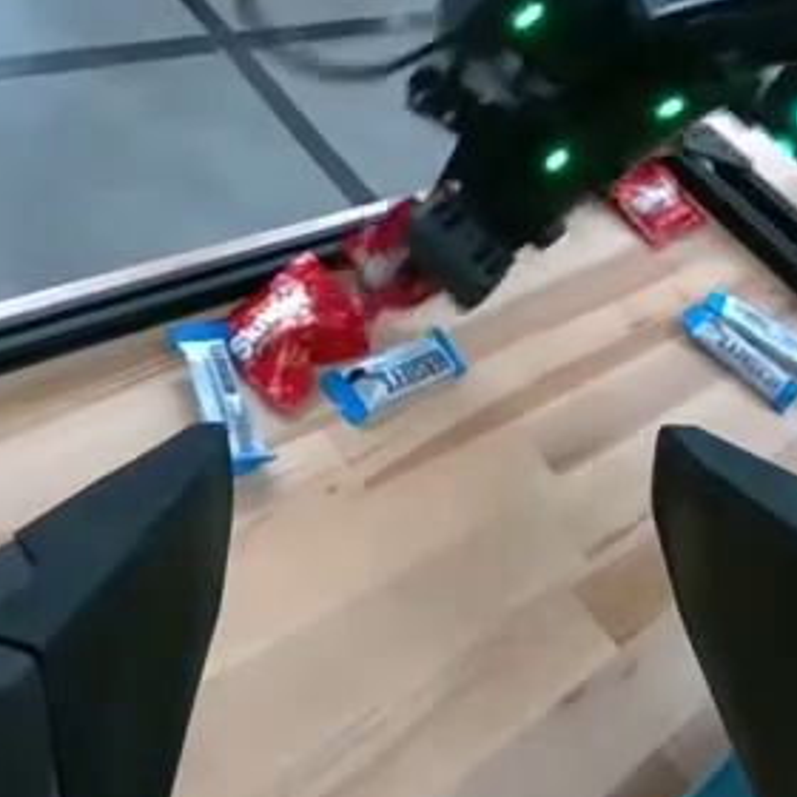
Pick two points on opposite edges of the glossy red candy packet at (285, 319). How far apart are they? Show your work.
Real size ≈ 5.6 cm
Edge pixels: (260, 291), (324, 364)
Apparent size = √((324 - 260)² + (364 - 291)²) = 97 px
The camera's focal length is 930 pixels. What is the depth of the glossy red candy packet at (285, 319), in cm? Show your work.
Distance from the camera = focal length × real size / apparent size = 930 × 5.6 / 97 = 53.7 cm
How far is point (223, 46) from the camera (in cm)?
233.7
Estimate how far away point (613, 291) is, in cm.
67.1
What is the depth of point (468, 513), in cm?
49.9
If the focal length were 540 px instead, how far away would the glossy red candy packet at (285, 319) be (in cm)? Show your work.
Distance from the camera = focal length × real size / apparent size = 540 × 5.6 / 97 = 31.2 cm
